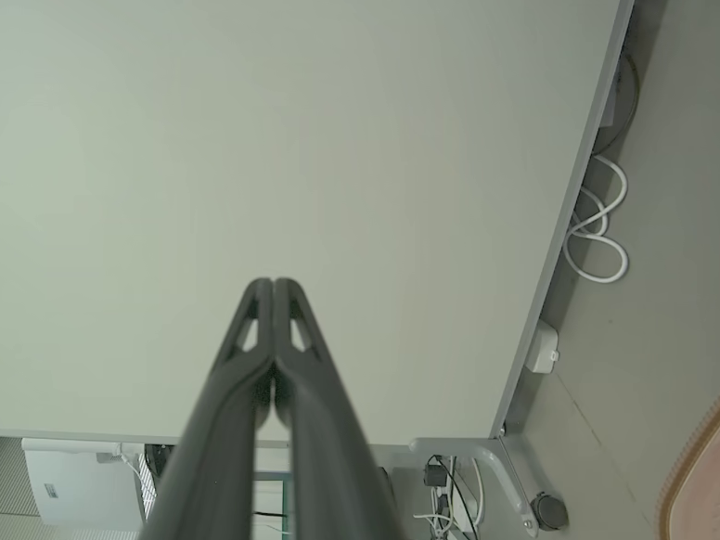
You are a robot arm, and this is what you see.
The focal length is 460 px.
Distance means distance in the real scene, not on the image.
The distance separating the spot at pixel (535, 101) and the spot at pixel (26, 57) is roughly 73.0 centimetres.
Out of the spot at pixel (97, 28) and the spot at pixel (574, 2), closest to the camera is the spot at pixel (97, 28).
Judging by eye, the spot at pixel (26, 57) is 55.1 centimetres from the camera.
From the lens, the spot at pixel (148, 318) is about 78.4 centimetres away.
